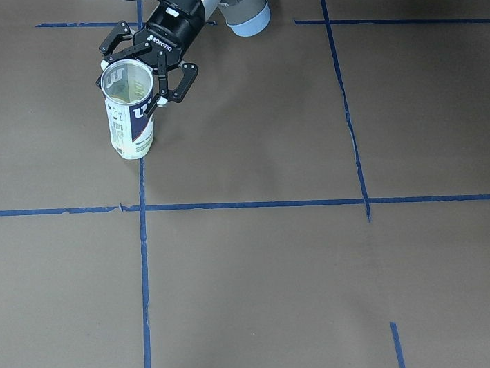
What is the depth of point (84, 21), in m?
0.990
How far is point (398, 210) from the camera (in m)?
0.851
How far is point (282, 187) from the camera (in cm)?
86.1
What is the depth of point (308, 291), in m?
0.788
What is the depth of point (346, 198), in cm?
85.8
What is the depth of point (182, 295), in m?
0.778
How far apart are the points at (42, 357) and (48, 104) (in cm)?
44.3
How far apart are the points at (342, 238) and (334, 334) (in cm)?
15.8
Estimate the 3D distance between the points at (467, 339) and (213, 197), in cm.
46.7
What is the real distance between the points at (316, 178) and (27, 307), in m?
0.546
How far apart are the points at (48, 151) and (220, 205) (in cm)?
32.6
